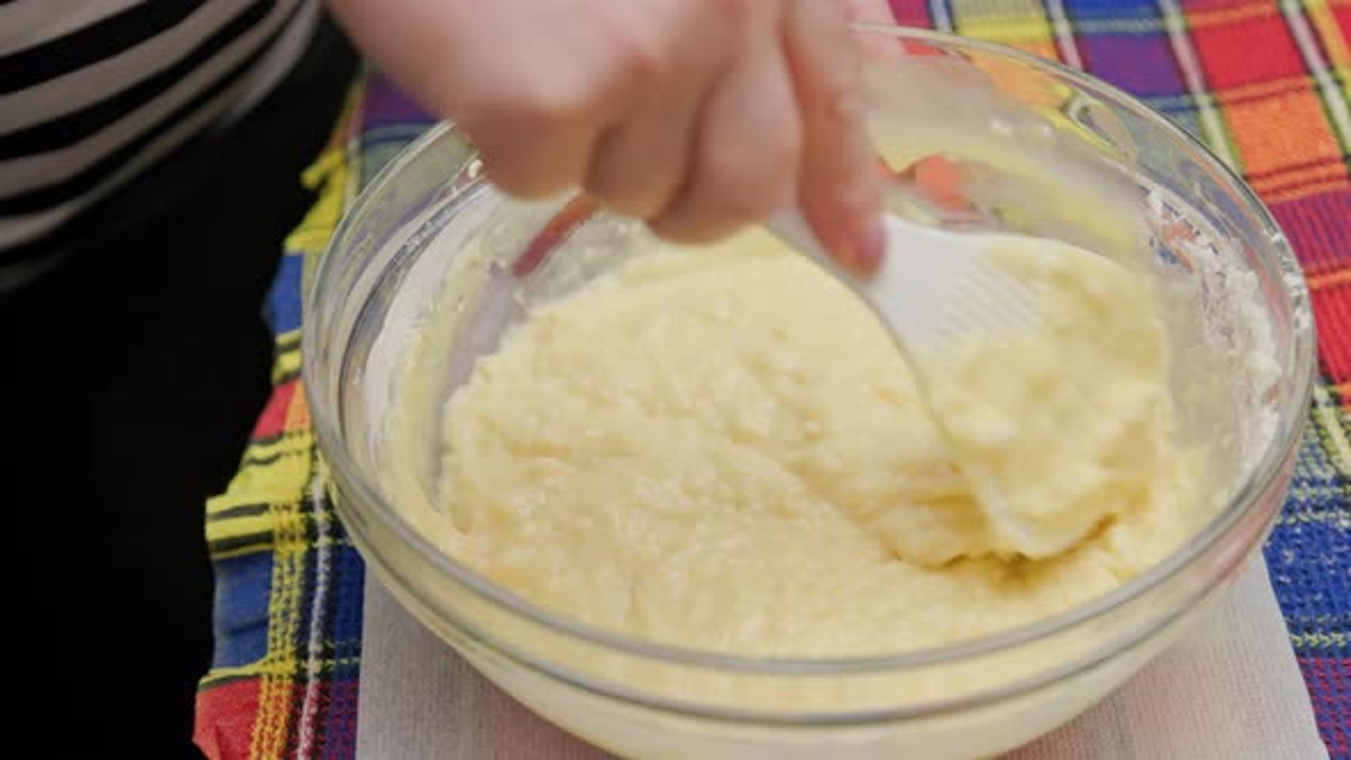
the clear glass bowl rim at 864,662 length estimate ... 22.3 centimetres
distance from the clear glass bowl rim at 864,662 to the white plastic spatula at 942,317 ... 10.4 centimetres
